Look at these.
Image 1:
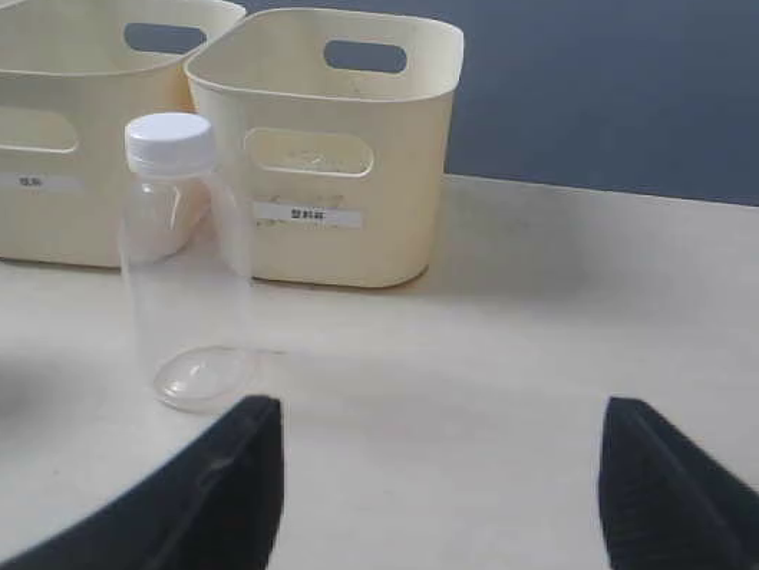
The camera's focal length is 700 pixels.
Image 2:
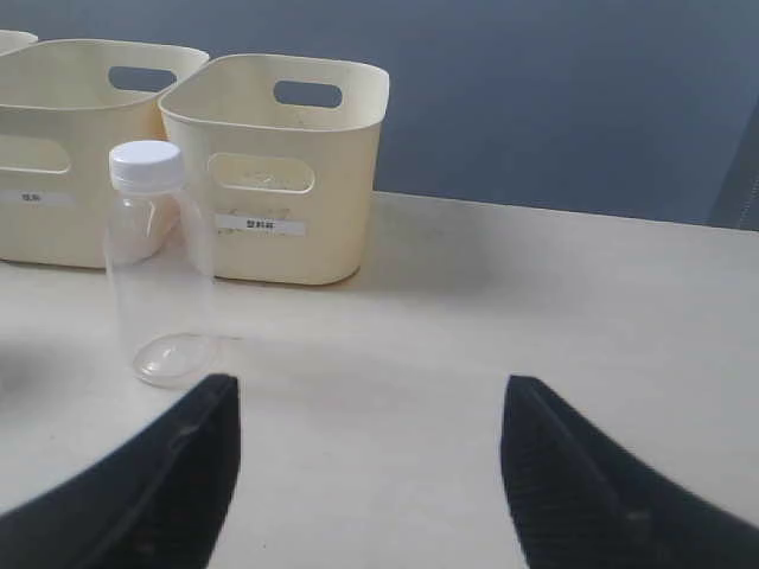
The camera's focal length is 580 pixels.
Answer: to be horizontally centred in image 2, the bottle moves right.
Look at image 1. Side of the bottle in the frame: left.
